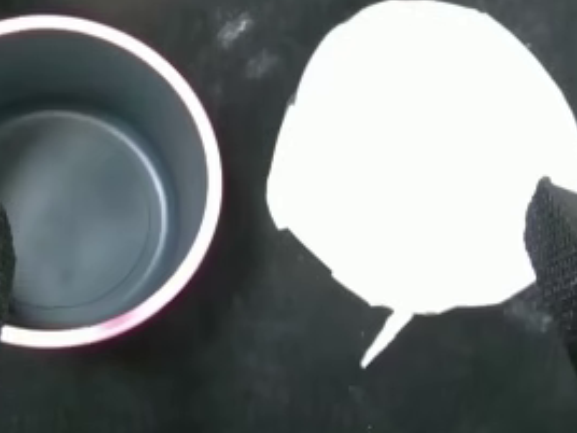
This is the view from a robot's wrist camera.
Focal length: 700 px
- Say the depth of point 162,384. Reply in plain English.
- The distance between the lens and point 162,384 is 21.9cm.
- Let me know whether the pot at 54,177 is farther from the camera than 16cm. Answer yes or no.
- Yes.
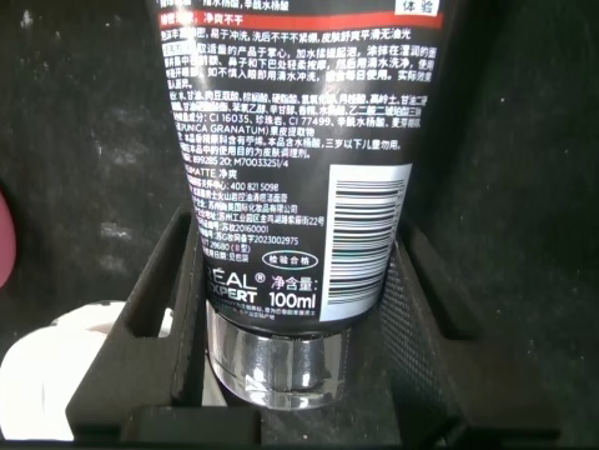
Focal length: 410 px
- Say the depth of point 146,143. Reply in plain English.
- The distance between the lens and point 146,143 is 14.9cm.
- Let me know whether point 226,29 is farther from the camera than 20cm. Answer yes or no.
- No.
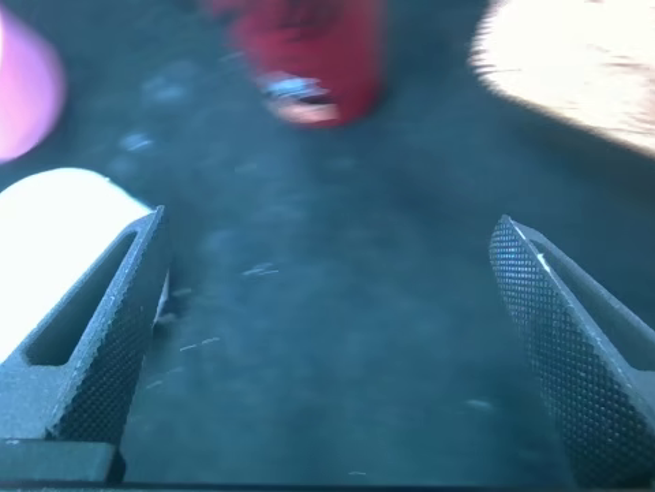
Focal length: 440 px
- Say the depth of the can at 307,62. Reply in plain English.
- The distance between the lens and the can at 307,62 is 17.7cm.
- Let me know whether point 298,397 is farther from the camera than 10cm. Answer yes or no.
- Yes.
